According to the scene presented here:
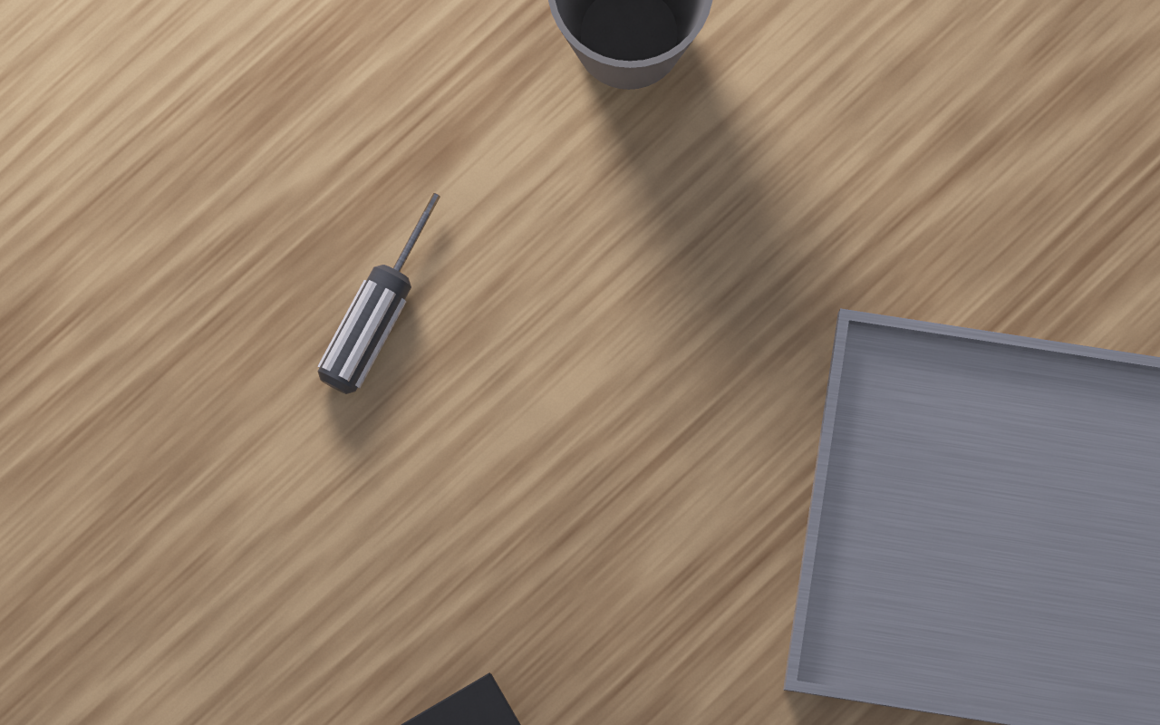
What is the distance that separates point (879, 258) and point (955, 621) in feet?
0.559

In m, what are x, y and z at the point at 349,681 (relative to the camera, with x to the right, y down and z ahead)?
(-0.105, 0.144, 1.268)

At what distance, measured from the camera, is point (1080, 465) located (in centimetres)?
127.6

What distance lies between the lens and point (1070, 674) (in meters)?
1.262

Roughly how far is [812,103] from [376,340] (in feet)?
0.760

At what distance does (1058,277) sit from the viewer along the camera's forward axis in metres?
1.291

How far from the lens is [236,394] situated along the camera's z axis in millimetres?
1287

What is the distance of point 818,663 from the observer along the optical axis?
1264 millimetres

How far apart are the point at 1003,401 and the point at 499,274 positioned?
239mm

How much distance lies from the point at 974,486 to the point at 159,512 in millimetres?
373

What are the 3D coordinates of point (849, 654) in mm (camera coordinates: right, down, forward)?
(122, 132, 1264)

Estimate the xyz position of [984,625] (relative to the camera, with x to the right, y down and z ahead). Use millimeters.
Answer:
(183, 119, 1266)

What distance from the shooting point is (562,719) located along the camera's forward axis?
1265mm

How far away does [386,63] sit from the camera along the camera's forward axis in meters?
1.308

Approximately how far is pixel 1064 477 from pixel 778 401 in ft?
0.442

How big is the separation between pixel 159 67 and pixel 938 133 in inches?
14.39

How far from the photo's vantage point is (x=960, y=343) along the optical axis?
1.284 metres

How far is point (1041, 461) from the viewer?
127.6 cm
